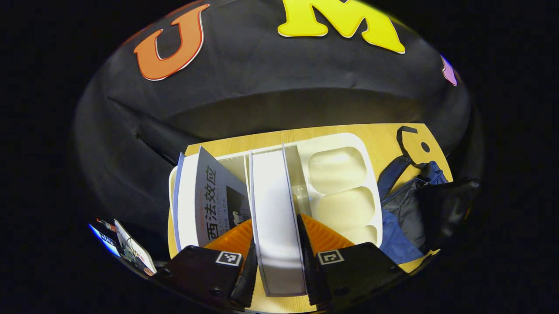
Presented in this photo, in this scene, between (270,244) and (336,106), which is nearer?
(270,244)

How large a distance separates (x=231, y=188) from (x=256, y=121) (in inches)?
11.70

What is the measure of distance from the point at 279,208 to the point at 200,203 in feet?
0.25

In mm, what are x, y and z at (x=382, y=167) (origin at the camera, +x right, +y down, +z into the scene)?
(320, 28, 338)

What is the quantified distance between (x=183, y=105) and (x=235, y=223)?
1.344 ft

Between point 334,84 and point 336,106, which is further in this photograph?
point 336,106

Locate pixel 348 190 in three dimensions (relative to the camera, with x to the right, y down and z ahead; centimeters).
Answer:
(10.5, 5.4, 18.4)

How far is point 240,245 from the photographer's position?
0.08 metres

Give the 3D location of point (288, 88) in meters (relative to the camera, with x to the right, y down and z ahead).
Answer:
(0.024, -0.206, 0.311)

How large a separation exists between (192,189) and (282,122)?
1.207 feet

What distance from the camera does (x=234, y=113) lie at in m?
0.38

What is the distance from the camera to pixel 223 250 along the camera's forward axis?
73 mm

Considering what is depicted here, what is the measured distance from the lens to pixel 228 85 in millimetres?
296

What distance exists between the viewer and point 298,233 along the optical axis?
0.327 feet

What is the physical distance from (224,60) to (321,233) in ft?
1.32

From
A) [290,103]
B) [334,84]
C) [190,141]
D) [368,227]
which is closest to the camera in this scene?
[368,227]

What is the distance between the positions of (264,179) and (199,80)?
354 millimetres

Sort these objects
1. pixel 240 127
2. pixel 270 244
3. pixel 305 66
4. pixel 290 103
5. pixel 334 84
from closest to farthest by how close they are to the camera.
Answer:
pixel 270 244 < pixel 305 66 < pixel 334 84 < pixel 290 103 < pixel 240 127

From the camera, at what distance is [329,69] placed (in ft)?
0.83

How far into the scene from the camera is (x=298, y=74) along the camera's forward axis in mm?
276

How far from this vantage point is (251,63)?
0.812ft

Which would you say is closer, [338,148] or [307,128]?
[338,148]

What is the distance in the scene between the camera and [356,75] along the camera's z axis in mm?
250
